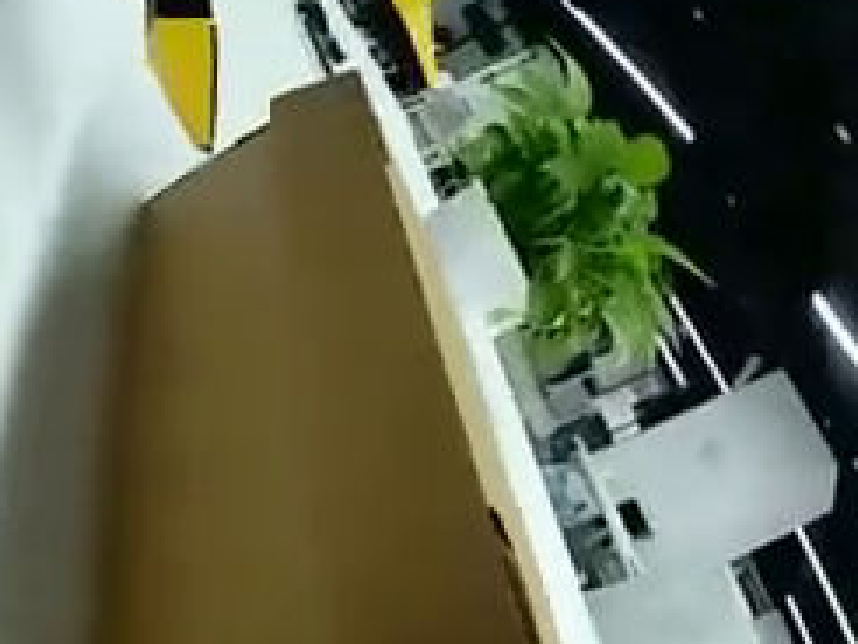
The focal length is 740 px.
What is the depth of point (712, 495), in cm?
559.2
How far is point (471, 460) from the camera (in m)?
0.16
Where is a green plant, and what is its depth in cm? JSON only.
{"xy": [572, 183], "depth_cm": 77.1}
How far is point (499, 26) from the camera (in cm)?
537.9
